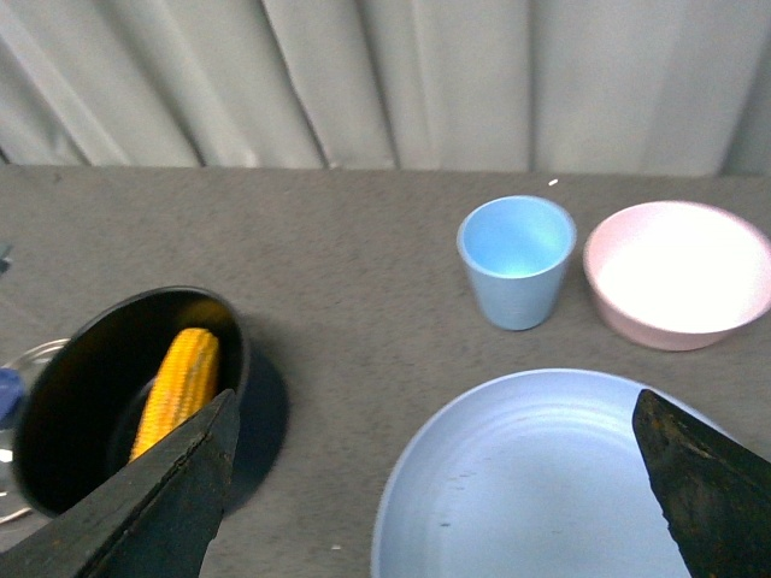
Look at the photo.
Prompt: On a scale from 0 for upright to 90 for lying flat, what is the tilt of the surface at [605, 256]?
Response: 27 degrees

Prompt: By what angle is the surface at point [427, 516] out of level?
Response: 34 degrees

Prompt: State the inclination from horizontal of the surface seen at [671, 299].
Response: 1 degree

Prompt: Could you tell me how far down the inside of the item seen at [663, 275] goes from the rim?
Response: 44 millimetres

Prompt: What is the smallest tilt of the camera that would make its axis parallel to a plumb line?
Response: 40 degrees

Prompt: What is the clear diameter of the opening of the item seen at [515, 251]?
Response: 73 millimetres

